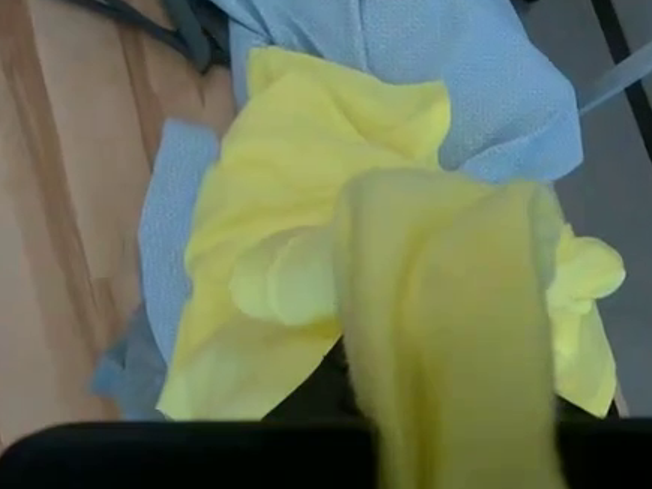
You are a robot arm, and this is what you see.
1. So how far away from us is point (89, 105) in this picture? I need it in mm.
441
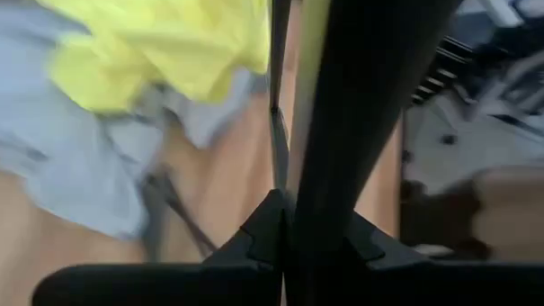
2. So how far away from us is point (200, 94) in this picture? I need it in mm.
475
